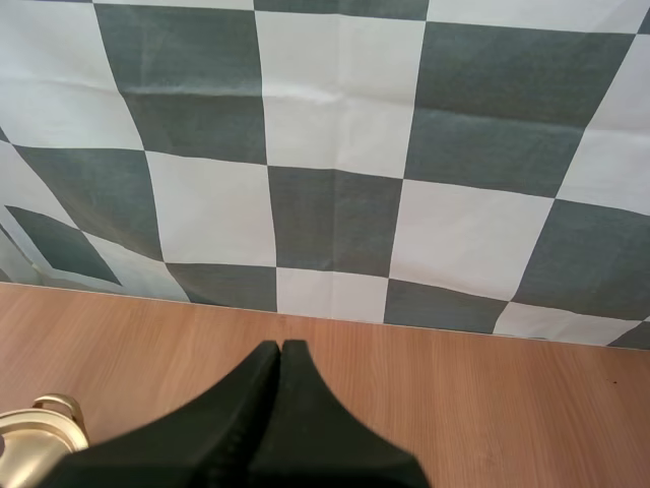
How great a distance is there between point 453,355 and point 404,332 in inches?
2.83

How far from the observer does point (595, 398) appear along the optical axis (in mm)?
497

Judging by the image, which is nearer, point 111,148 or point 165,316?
point 111,148

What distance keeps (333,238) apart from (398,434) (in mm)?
251

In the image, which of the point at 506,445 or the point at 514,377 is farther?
the point at 514,377

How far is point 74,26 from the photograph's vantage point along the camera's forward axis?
38.5 centimetres

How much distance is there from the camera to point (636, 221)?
39.3 cm

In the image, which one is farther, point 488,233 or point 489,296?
point 489,296

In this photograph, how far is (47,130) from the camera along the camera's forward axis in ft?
1.521

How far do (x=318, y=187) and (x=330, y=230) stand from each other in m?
0.062

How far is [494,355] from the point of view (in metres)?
0.538

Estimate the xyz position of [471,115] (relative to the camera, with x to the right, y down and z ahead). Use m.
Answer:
(0.137, -0.126, 0.373)

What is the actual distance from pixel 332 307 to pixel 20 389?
1.383 feet

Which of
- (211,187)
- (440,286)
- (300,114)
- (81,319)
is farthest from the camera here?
(81,319)

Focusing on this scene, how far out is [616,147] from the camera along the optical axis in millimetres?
358

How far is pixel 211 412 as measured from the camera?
2.76 inches

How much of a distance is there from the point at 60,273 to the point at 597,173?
0.859 m

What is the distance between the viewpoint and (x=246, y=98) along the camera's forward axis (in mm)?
411

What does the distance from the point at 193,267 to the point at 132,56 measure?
279mm

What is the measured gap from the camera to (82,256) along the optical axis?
0.660 meters

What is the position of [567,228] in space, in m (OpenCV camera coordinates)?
(0.257, -0.021, 0.419)

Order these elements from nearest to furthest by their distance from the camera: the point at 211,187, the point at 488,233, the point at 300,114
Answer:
the point at 300,114, the point at 488,233, the point at 211,187

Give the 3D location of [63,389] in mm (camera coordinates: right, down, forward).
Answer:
(-342, 184, 504)
